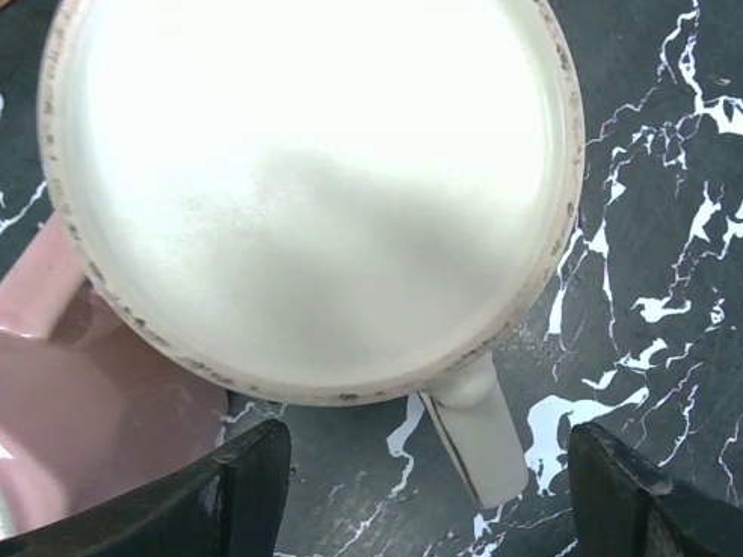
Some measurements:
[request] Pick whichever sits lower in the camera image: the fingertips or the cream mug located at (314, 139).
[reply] the fingertips
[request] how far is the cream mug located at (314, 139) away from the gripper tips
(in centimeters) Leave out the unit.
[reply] 6.7
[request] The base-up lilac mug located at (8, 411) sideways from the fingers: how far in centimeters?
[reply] left 8.0
